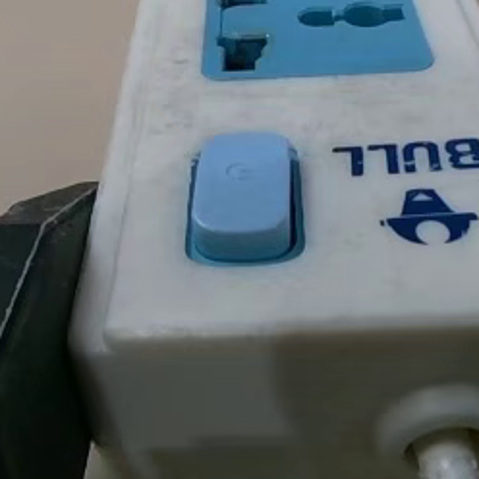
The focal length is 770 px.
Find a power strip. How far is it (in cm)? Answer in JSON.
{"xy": [342, 269], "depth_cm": 7.7}
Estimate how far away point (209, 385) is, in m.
0.074
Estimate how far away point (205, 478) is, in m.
0.084
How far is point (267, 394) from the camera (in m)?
0.076
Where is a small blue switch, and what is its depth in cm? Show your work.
Pixel: (244, 172)
Edge pixels: (192, 197), (292, 197)
Size in pixels = 292 − 192 = 100 px
True size ≈ 1.0 cm
Distance from the camera = focal length × true size / size in pixels = 770 × 1.0 / 100 = 7.7 cm
